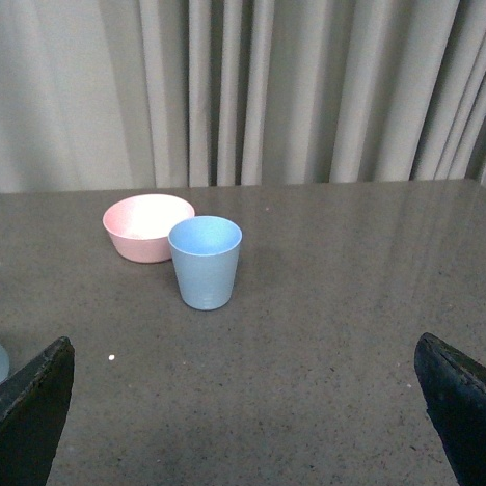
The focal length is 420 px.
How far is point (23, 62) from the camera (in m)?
0.60
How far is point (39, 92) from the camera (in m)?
0.63
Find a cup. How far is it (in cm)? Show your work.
Pixel: (205, 243)
Edges: (205, 216), (205, 309)
Size in the image = 309 - 216 = 93 px
Real size ~ 10.3 cm
Depth = focal length * real size / size in the image = 420 * 10.3 / 93 = 46.5 cm
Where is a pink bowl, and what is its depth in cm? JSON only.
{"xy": [138, 223], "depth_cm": 58.2}
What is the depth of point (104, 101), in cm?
62.5
